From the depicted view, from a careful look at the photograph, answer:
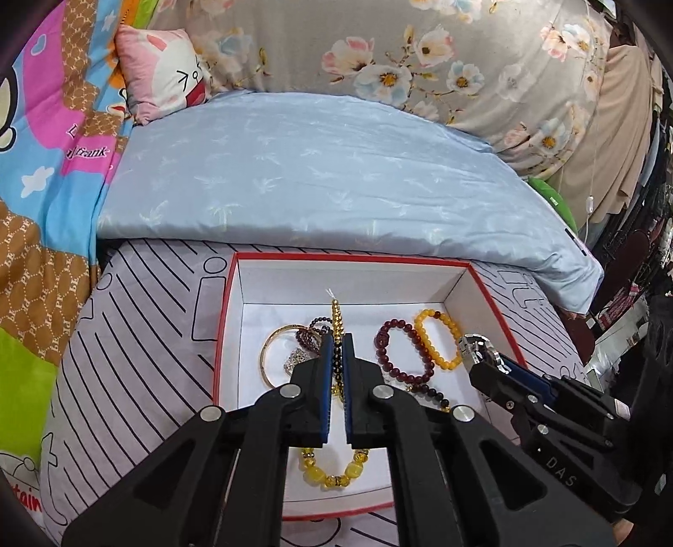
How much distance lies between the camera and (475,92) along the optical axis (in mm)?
772

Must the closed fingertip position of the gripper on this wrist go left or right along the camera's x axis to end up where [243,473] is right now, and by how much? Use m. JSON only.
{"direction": "left", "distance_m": 0.021}

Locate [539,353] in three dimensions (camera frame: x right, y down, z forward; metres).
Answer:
(0.269, 0.107, 0.254)

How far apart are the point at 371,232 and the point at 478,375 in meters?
0.203

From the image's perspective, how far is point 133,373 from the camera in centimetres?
15.7

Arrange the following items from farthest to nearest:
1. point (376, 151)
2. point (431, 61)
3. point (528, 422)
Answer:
1. point (431, 61)
2. point (376, 151)
3. point (528, 422)

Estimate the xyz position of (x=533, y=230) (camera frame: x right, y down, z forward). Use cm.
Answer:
(45.9, -10.0, 47.0)

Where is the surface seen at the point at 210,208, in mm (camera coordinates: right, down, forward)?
(-148, -76, 271)

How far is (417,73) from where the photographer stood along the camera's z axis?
0.746 m

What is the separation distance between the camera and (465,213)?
1.329 feet

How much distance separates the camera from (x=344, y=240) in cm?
29.2

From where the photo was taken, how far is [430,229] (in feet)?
1.078

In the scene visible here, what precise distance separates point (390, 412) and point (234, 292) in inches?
6.08

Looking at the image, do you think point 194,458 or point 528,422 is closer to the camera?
point 194,458

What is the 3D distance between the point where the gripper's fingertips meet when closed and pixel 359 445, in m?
0.068

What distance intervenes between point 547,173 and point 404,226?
1.138m

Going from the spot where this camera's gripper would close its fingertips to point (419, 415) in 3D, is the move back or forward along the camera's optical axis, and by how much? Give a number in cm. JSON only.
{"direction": "back", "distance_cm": 6.5}

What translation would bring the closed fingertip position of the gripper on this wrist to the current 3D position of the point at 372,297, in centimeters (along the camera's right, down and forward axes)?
(3.6, -1.0, 12.6)

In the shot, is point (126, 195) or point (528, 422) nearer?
point (528, 422)

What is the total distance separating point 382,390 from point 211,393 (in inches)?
6.16

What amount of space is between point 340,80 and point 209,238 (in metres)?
0.875

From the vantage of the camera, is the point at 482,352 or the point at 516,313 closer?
the point at 482,352

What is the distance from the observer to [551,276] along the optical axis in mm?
404

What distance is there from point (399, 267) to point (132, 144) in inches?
23.00

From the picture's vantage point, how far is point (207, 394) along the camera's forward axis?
0.168 m

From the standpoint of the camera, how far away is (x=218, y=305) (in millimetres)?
228

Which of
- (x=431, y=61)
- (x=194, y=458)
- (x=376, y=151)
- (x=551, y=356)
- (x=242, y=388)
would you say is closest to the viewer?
(x=194, y=458)
